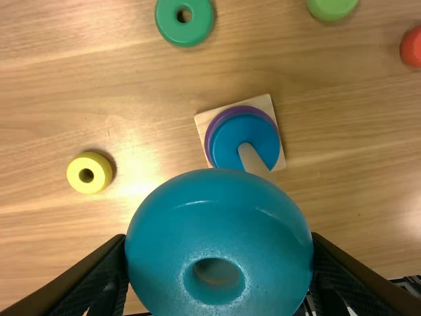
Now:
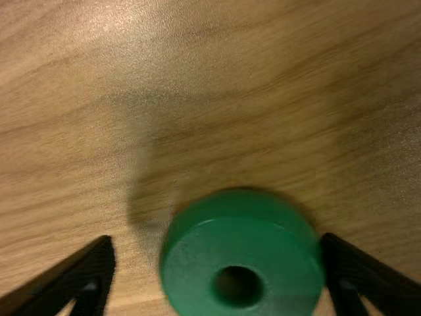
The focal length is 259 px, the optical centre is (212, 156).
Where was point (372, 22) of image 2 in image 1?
out of view
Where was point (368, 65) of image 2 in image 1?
out of view
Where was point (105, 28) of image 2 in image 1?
out of view
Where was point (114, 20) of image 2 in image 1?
out of view
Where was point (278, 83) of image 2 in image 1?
out of view
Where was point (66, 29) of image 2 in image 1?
out of view
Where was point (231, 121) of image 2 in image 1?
out of view
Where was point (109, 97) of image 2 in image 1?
out of view
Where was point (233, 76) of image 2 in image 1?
out of view
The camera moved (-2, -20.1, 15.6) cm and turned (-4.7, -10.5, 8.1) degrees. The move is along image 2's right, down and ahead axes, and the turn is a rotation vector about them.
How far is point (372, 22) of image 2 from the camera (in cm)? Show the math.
Same point in image 1: out of view, so can't triangulate
Estimated depth ≈ 7.2 cm
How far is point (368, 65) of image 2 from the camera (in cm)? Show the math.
Same point in image 1: out of view, so can't triangulate
Estimated depth ≈ 7.6 cm
